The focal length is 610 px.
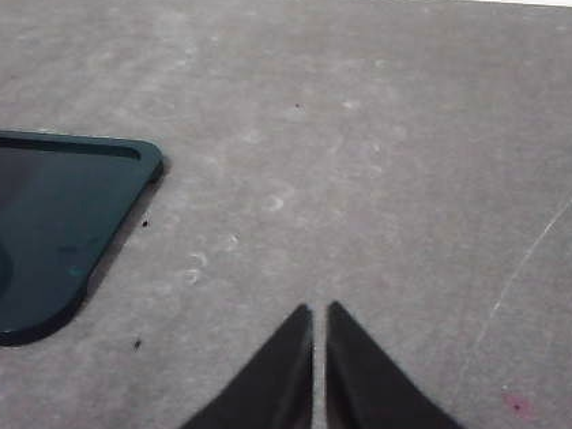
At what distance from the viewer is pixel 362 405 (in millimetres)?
85

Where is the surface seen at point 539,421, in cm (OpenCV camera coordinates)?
(9.8, 8.0, 24.0)

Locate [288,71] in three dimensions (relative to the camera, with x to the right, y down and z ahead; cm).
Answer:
(0.2, -11.9, 50.3)

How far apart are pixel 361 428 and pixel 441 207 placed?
28.3cm

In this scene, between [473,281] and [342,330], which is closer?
[342,330]

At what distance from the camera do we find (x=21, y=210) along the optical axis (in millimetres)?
345

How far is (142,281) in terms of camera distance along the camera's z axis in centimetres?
30.5

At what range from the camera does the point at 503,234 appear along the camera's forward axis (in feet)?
1.087

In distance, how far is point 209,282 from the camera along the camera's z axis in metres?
0.303

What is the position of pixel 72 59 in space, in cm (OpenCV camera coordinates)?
(-17.8, -13.0, 51.8)

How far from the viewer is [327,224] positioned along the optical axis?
1.116 ft

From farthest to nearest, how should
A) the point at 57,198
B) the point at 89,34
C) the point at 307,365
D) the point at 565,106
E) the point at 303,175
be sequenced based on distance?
the point at 89,34
the point at 565,106
the point at 303,175
the point at 57,198
the point at 307,365

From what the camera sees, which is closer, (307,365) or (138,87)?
(307,365)

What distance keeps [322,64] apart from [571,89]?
20.2 cm

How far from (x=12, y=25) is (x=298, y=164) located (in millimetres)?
355

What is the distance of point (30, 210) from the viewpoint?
1.132 feet

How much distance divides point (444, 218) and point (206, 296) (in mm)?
140

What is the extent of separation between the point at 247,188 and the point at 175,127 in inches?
3.64

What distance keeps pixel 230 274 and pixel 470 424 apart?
0.130m

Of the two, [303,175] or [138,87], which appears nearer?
[303,175]

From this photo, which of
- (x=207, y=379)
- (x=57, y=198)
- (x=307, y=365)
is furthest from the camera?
(x=57, y=198)

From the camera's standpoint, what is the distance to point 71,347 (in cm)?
27.2

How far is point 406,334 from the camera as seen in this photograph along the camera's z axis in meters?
0.276
